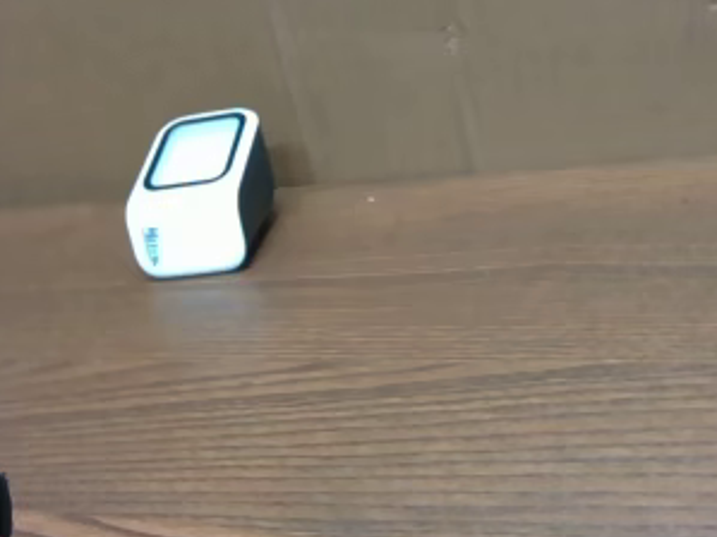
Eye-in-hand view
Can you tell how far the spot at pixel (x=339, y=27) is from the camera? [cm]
62.1 cm or so.
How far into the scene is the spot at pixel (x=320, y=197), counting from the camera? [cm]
Somewhere near 67.5 cm.
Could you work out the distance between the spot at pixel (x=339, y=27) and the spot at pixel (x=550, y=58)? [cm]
It comes to 17.2 cm.
